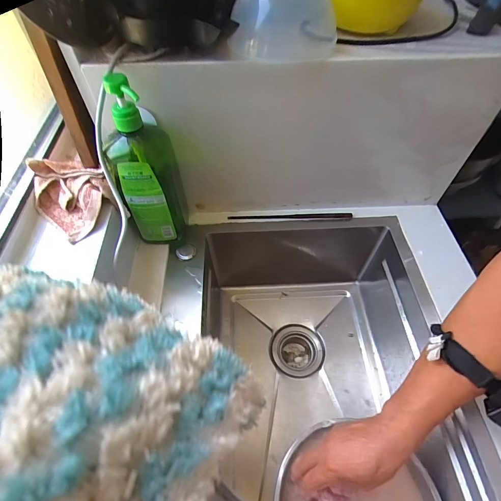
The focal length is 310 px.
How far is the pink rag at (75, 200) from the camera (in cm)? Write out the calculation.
Edges: (35, 200), (114, 200)
True span: about 11.9 cm
Span in the image = 114 - 35 = 79 px
Depth = focal length * true span / span in the image = 310 * 11.9 / 79 = 46.7 cm
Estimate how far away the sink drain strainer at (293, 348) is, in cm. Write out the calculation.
Edges: (268, 350), (325, 350)
True span: about 12.7 cm
Span in the image = 325 - 268 = 57 px
Depth = focal length * true span / span in the image = 310 * 12.7 / 57 = 69.1 cm
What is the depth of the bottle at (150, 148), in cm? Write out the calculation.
Edges: (109, 71), (176, 241)
True span: about 28.2 cm
Span in the image = sqrt((176 - 109)^2 + (241 - 71)^2) = 183 px
Depth = focal length * true span / span in the image = 310 * 28.2 / 183 = 47.8 cm
